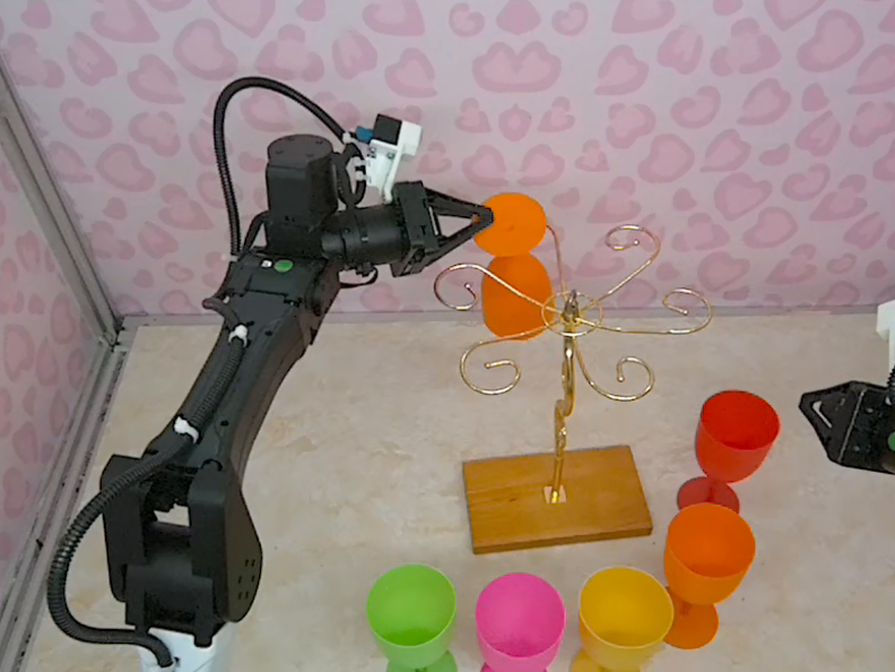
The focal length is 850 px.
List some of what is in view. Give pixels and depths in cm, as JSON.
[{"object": "red wine glass", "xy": [736, 433], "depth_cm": 90.5}, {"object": "yellow wine glass", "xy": [626, 613], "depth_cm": 80.4}, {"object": "green wine glass", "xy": [411, 610], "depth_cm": 82.9}, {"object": "pink wine glass", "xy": [522, 616], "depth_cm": 82.1}]
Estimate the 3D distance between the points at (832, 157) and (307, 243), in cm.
70.6
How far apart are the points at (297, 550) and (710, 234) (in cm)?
69.0
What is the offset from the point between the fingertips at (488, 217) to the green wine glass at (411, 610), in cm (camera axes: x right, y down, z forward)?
-7.6, 38.7, -1.2
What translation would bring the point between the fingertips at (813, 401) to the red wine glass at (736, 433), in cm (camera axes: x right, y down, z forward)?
-2.7, 3.7, 13.5
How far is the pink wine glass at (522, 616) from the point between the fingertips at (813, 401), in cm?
33.9
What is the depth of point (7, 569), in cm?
102.6
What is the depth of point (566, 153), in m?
1.07
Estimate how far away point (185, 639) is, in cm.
60.1
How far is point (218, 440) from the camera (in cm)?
59.6
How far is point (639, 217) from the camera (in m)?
1.14
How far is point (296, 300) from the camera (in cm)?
69.4
